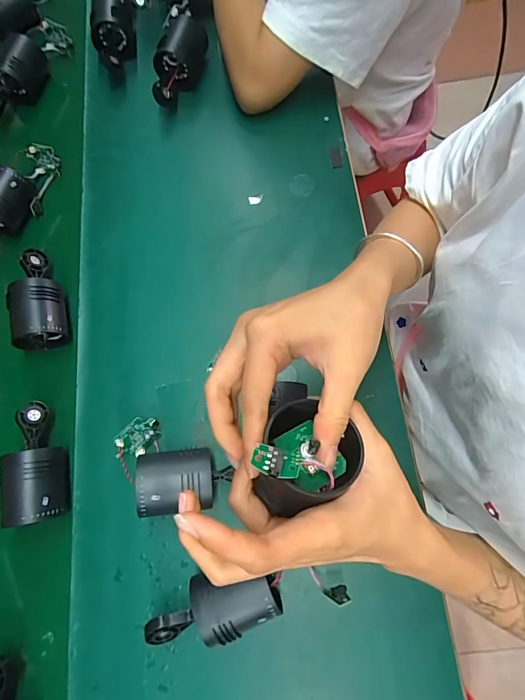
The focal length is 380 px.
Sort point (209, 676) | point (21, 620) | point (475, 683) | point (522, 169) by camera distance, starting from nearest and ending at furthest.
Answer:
point (522, 169)
point (209, 676)
point (21, 620)
point (475, 683)

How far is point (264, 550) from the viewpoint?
6.88 inches

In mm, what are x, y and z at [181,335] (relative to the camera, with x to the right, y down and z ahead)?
(-93, -17, 437)

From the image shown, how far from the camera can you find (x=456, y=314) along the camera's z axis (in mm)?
271

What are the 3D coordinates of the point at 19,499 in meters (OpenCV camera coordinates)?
(-0.222, 0.136, 0.353)

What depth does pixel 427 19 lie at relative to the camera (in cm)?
50.7

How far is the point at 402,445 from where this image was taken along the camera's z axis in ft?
1.669

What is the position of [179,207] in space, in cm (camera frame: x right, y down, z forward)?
(-10.7, -18.4, 48.6)

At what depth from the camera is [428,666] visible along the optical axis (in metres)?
0.345

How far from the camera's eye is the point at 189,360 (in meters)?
0.429

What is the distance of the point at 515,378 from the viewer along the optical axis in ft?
0.779

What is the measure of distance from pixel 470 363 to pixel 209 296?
28.1 centimetres

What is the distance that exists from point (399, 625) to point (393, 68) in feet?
2.373

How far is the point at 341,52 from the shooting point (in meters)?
0.448

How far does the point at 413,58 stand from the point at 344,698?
31.63 inches

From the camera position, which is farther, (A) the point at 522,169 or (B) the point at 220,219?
(B) the point at 220,219

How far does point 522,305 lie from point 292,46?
1.313 feet

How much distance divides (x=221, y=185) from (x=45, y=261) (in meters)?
0.236

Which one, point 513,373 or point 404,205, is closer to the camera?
point 513,373

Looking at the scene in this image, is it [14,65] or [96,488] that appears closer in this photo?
[96,488]

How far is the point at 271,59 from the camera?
0.432 meters

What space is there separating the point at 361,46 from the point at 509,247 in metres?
0.376

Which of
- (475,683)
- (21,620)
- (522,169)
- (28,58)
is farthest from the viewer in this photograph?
(475,683)
